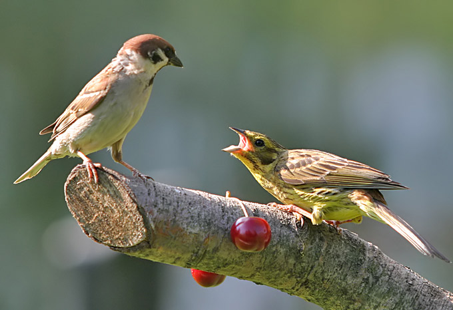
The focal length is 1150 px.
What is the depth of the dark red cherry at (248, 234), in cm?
527.0
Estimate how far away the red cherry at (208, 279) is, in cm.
601.6
